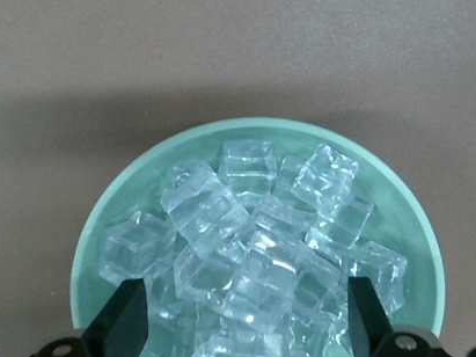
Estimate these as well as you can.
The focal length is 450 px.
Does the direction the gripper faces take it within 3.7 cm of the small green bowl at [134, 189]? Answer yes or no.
No

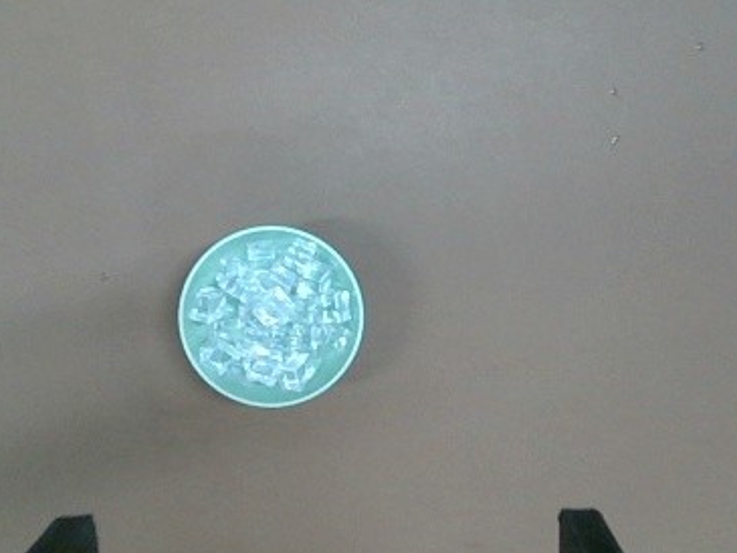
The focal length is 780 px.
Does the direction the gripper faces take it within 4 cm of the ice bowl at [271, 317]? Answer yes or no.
No

